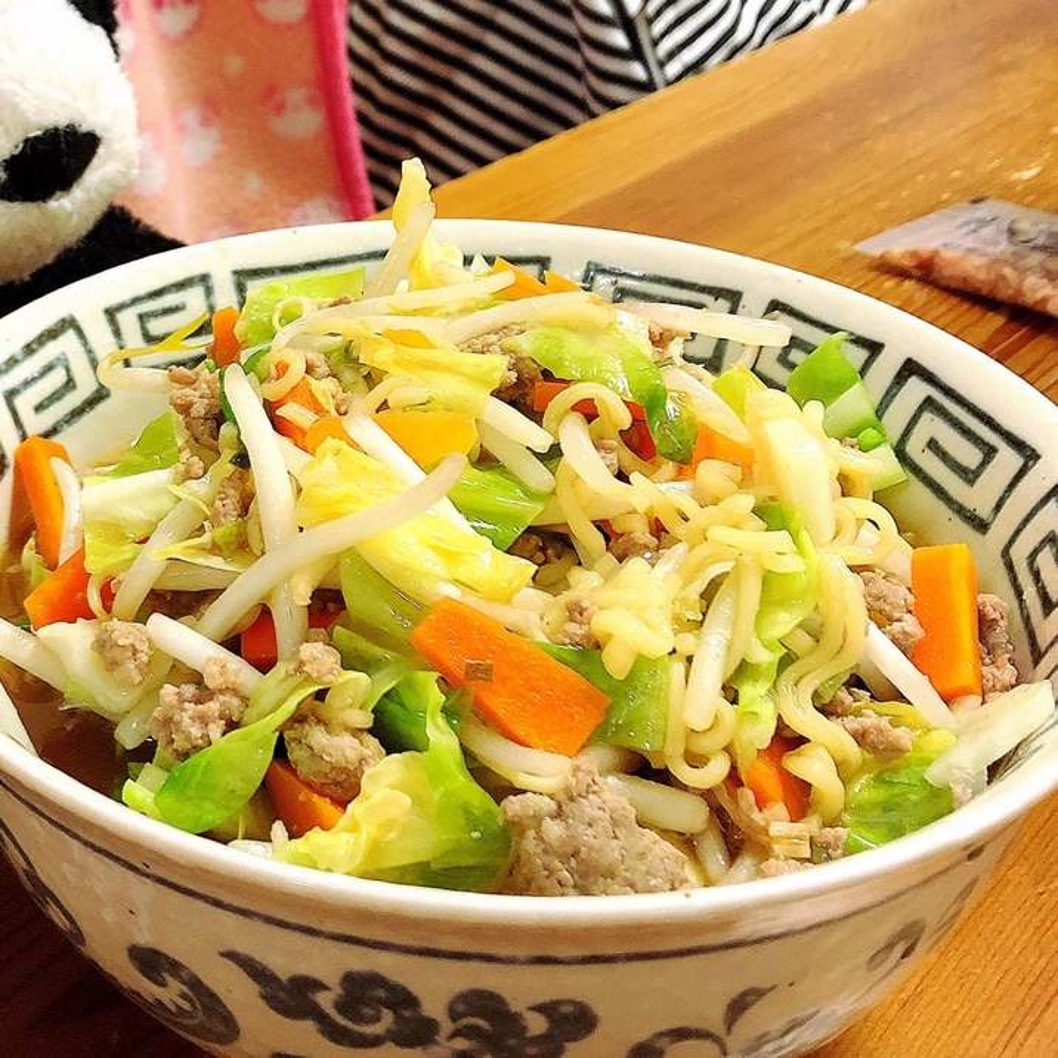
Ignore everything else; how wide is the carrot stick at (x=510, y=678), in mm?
16 mm.
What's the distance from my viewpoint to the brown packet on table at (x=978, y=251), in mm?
527 mm.
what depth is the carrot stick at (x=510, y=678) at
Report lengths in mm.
311 mm.
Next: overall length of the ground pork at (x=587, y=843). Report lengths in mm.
31 mm.
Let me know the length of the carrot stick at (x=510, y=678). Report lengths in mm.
36 mm.
